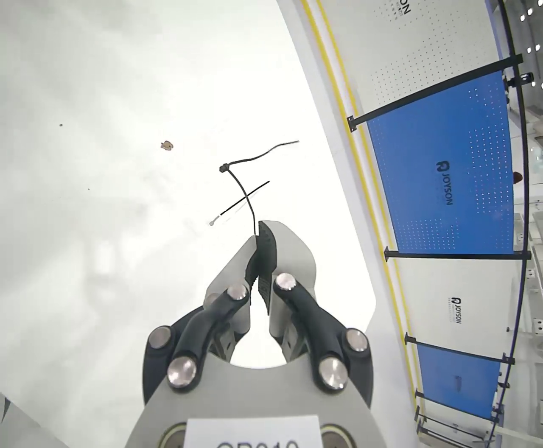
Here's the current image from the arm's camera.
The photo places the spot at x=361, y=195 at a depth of 2050 millimetres.
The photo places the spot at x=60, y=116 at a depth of 185 millimetres.
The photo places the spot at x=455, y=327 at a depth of 2178 millimetres.
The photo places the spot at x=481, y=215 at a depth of 1541 millimetres.
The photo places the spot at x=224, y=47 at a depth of 318 millimetres.
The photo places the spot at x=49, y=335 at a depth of 165 millimetres.
